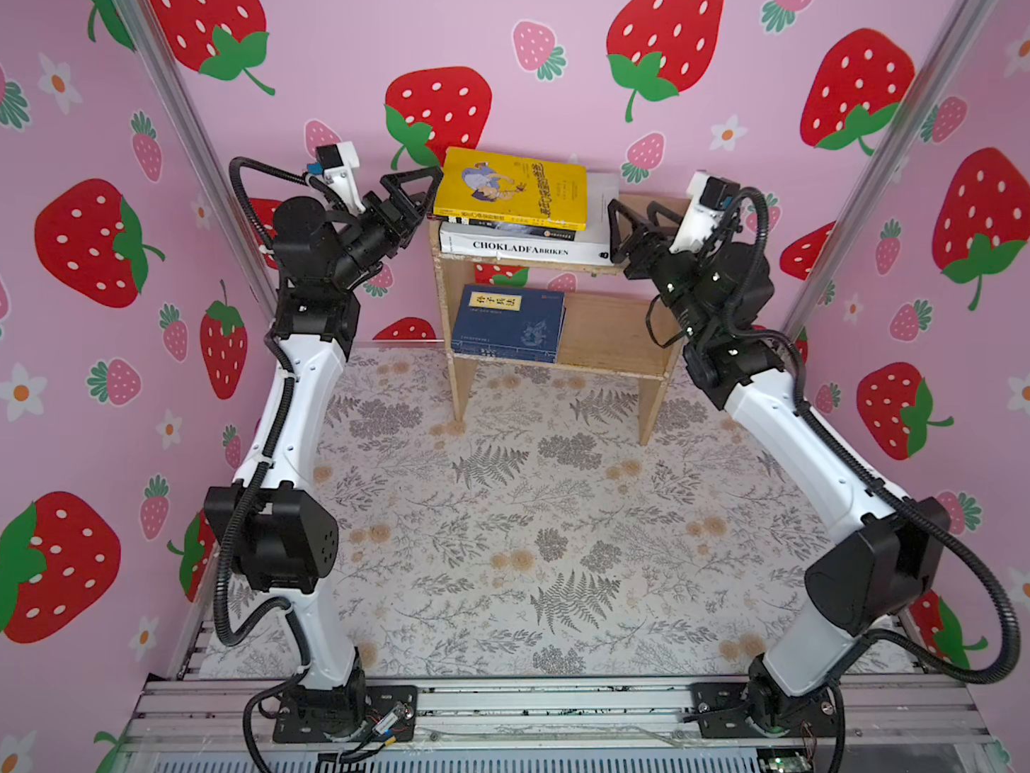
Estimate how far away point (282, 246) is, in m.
0.54
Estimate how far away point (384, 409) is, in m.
1.12
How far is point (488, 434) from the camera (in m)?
1.08
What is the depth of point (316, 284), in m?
0.59
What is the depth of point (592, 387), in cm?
116.8
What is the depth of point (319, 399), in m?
0.56
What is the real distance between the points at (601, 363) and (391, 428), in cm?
46.5
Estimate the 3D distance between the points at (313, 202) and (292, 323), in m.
0.13
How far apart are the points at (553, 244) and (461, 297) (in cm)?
27.3
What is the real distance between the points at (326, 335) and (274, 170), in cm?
21.9
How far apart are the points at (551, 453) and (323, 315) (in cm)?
58.8
